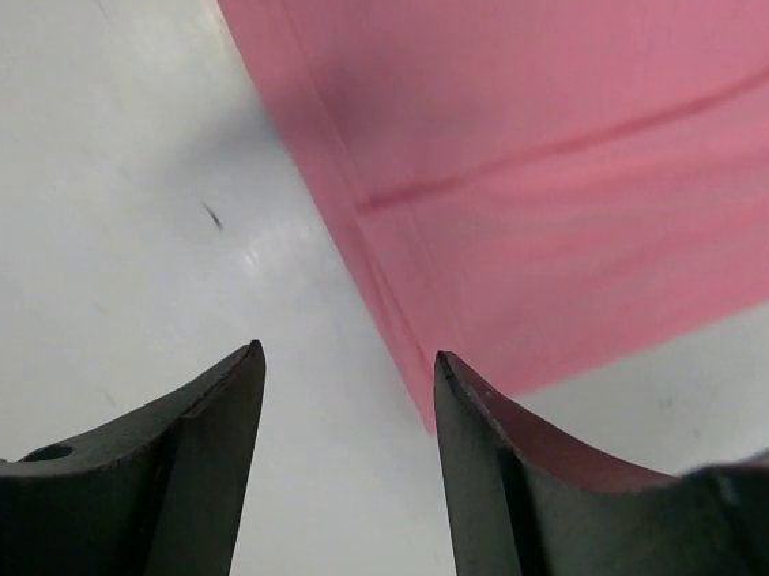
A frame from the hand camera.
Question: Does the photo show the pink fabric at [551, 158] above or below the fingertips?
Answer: The pink fabric at [551, 158] appears above the fingertips in the photo.

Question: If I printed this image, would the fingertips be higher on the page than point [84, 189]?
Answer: No.

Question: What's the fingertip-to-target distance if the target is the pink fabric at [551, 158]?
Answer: That's about 15.2 cm.

